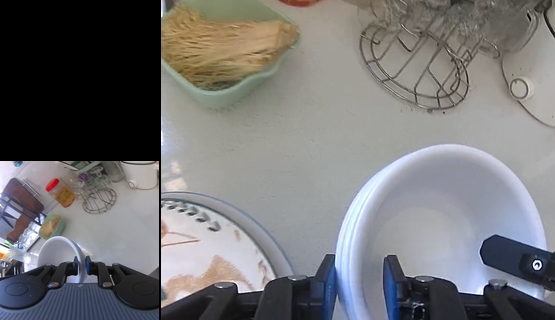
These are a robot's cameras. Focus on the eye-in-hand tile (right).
1. Find the real distance, not the image one, between the surface at (315, 149) and the white counter @ (284, 138). Use mm.
34 millimetres
2. So how far away from us is the white counter @ (284, 138) in this picture? Use mm.
336 millimetres
3. what's the real distance the surface at (253, 78) to the surface at (540, 267)
Use mm.
265 millimetres
4. Give the depth of the surface at (540, 267) relative to the camera. Use mm.
146 millimetres
5. Let me know the depth of the surface at (387, 50). Use mm.
441 millimetres
6. What's the camera's distance to the surface at (264, 91)? Use mm.
353 millimetres
7. How far away from the viewer does the surface at (253, 78) sit? Use mm.
282 millimetres
